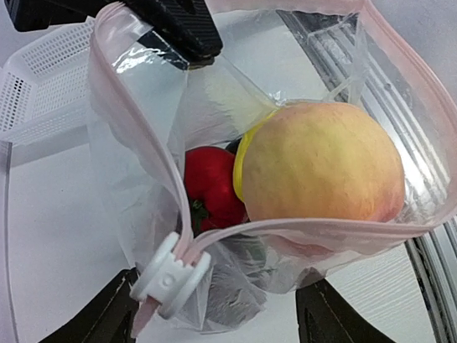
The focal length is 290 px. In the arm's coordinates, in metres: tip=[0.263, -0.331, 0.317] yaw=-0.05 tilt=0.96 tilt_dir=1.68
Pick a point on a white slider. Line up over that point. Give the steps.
White slider: pixel (163, 273)
Where the gripper would land: (217, 286)
Gap right in the picture ~ -0.007 m
Gap up in the picture ~ 0.004 m
Picture right, in the arm's axes = (cos(yaw), sin(yaw)) = (cos(-0.05), sin(-0.05)) = (0.999, -0.050)
Picture up, in the arm's axes = (-sin(yaw), cos(yaw)) = (0.050, 0.999)
Move = gap right * picture right + gap up * picture up = -0.007 * (0.999, -0.050) + 0.004 * (0.050, 0.999) = (-0.007, 0.004) m
New position = tip + move = (0.263, -0.331) + (-0.007, 0.004) = (0.256, -0.327) m
Distance to move = sqrt((-0.007)**2 + 0.004**2) = 0.008 m
Lined up already (within 0.02 m)? 0.008 < 0.02, so yes
